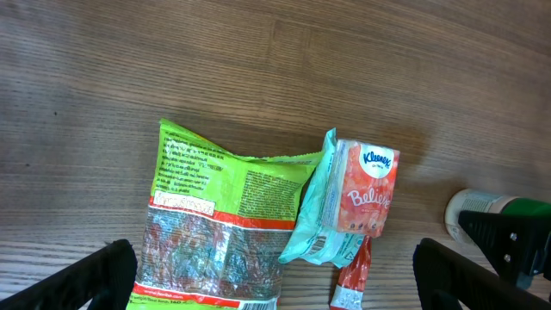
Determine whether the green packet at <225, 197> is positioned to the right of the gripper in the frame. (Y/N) N
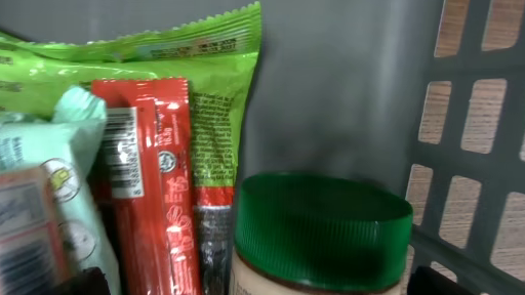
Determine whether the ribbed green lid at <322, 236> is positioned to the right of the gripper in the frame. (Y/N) Y
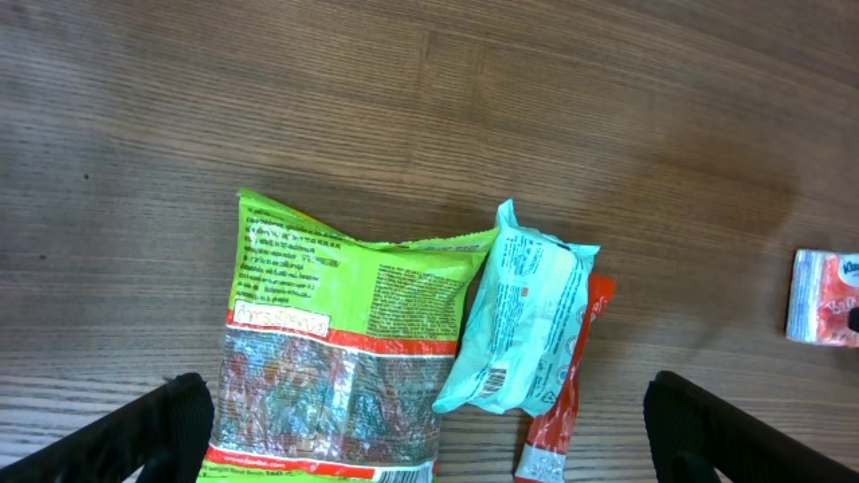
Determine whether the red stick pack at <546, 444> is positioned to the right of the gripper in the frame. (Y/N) Y
